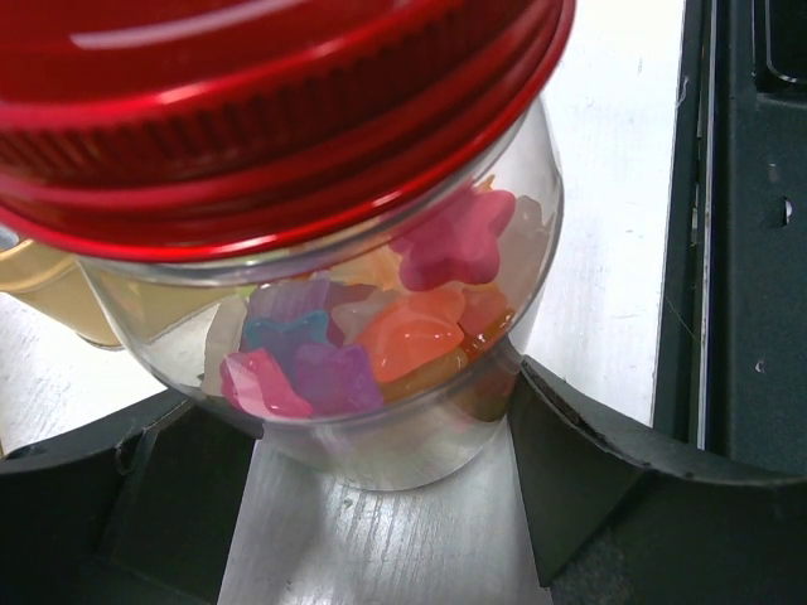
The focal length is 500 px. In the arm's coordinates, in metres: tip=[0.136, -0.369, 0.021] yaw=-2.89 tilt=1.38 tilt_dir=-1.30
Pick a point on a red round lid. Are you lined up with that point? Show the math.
Red round lid: at (174, 131)
Where the gripper would land if lowered vertically: (388, 377)
Offset right in the picture ≈ 0.000 m
Offset up in the picture ≈ -0.025 m (as if seen from straight overhead; perspective puts the point's pixel above the landing spot)
Picture right, in the arm's axes = (cos(yaw), sin(yaw)) = (cos(-2.89), sin(-2.89)) = (-0.969, -0.249)
Picture up, in the arm's axes = (-sin(yaw), cos(yaw)) = (0.249, -0.969)
Move = offset right · picture right + offset up · picture up = 0.000 · (-0.969, -0.249) + (-0.025) · (0.249, -0.969) = (-0.006, 0.024) m
Target = tip + move = (0.136, -0.369) + (-0.006, 0.024) = (0.130, -0.345) m
Distance to move = √((-0.006)² + 0.024²) = 0.025 m
Lined up (within 0.02 m)? 0.025 ≥ 0.02, so no
